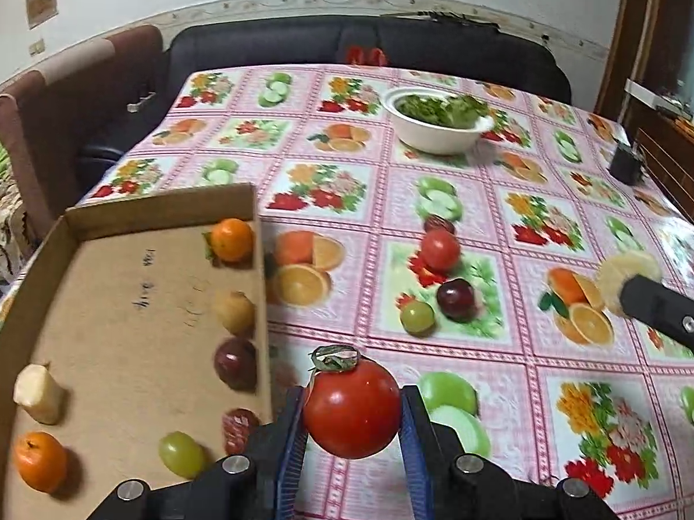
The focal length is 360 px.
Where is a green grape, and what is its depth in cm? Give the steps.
Location: (417, 316)
Opposite edges: (409, 301), (426, 335)
Apparent span = √((426 - 409)² + (335 - 301)²) = 38 px
Real span ≈ 2.6 cm
Depth = focal length · real span / apparent span = 360 · 2.6 / 38 = 24.6 cm
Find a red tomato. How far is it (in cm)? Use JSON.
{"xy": [351, 409], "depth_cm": 10.0}
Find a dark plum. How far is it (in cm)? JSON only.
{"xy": [457, 299], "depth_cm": 24.4}
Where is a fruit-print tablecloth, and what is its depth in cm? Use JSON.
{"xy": [573, 446], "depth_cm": 18.7}
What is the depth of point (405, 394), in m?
0.112
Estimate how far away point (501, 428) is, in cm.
19.9
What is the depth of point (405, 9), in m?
1.221
